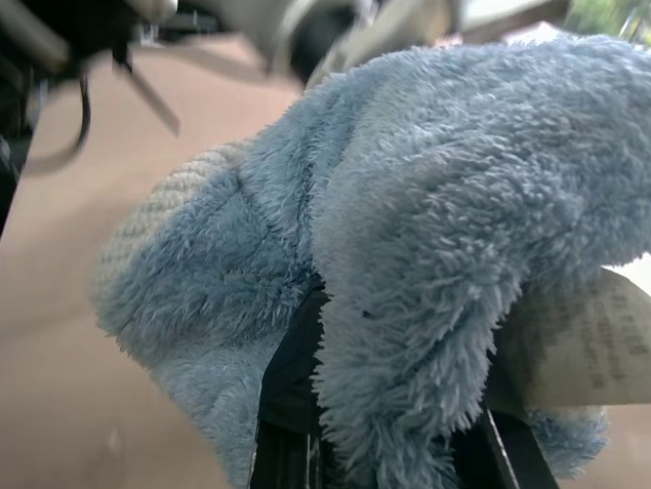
1. distance from pixel x=312, y=218 to the towel seen at x=407, y=225 (millimetres)? Write 'null' for anything that's not in the picture.
30 mm
2. In this picture, how far from the camera is pixel x=161, y=209 (millimetres)?
87 mm
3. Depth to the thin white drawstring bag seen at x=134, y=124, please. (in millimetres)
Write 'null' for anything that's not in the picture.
null
4. is pixel x=317, y=189 closer than 190 mm to the camera
Return a boolean.
true
